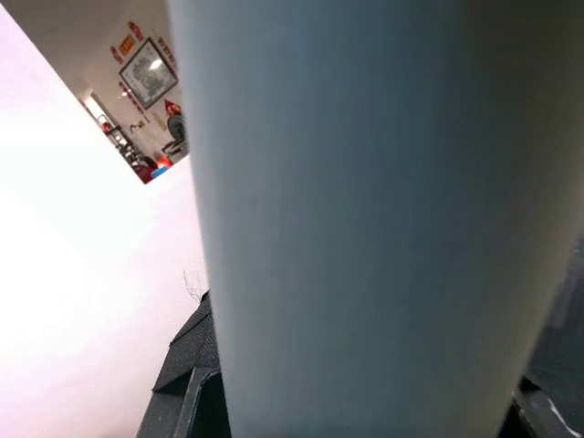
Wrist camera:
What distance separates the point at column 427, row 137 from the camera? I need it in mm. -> The point at column 427, row 137 appears at a camera distance of 47 mm.
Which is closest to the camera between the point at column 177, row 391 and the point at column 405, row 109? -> In this photo, of the point at column 177, row 391 and the point at column 405, row 109, the one closer to the camera is the point at column 405, row 109.
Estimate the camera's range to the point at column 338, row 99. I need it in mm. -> By my estimate, the point at column 338, row 99 is 48 mm from the camera.
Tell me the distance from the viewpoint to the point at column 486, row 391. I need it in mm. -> The point at column 486, row 391 appears at a camera distance of 56 mm.
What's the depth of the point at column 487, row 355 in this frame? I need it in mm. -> Seen from the camera, the point at column 487, row 355 lies at a depth of 53 mm.
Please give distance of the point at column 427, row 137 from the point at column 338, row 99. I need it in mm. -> Measured in 3D, the distance from the point at column 427, row 137 to the point at column 338, row 99 is 12 mm.
